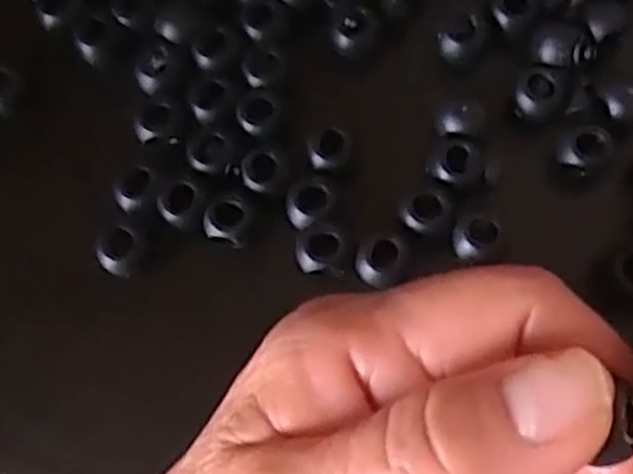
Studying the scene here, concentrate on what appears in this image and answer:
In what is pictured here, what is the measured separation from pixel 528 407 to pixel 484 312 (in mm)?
23

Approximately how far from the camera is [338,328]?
14.4cm

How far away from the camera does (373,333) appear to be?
14.3 centimetres

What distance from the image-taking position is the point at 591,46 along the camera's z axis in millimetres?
219

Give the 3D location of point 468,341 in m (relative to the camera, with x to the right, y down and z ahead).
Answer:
(0.027, 0.019, 0.140)

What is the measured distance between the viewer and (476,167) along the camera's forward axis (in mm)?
216

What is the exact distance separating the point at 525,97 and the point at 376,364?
0.111 meters

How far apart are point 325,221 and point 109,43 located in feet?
0.281

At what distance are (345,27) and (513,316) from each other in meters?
0.124

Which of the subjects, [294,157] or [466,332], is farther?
[294,157]

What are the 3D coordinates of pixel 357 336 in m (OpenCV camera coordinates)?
(0.007, 0.018, 0.143)

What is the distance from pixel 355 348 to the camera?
14.2 cm

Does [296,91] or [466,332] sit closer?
[466,332]

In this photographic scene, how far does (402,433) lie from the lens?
0.407 ft

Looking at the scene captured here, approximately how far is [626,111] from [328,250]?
9.0 cm

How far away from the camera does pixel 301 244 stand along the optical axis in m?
0.214

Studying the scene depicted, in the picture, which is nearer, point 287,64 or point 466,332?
point 466,332

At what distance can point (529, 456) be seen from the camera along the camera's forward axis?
0.120 m

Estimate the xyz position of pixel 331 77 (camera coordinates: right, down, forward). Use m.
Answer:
(0.004, -0.047, 0.232)

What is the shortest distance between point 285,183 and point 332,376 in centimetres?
8.7

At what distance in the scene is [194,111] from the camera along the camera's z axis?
22.8 cm
